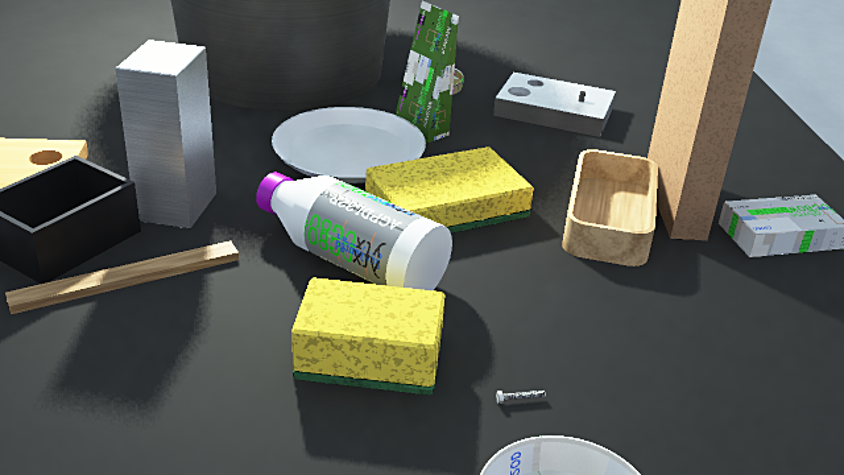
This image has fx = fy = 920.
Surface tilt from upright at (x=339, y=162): 90 degrees
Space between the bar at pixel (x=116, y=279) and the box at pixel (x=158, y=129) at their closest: 3.7 centimetres
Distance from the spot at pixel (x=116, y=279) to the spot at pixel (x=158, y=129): 11.0 centimetres
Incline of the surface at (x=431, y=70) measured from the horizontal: 76 degrees
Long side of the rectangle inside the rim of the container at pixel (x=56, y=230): 7.9 centimetres
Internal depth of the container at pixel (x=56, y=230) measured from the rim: 3.9 centimetres
